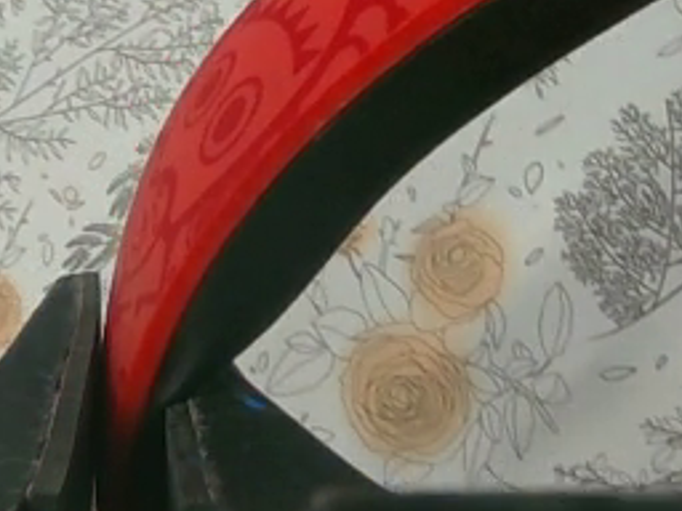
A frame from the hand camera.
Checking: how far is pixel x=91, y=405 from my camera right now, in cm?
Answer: I'd estimate 11.1 cm.
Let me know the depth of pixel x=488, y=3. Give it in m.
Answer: 0.092 m.
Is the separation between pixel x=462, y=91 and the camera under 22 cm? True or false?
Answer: true
